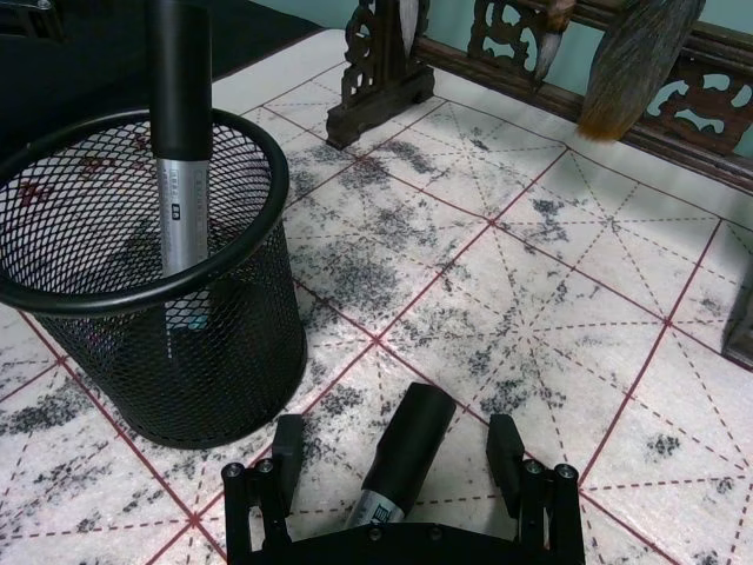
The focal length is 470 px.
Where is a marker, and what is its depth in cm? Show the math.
Location: (408, 425)
Edges: (376, 450), (426, 472)
Size in pixels = √((426 − 376)² + (472 − 450)²) = 55 px
Real size ≈ 1.9 cm
Depth = focal length × real size / size in pixels = 470 × 1.9 / 55 = 16.2 cm
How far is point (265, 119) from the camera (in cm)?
32.4
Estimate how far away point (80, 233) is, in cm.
17.8
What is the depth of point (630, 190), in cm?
27.9
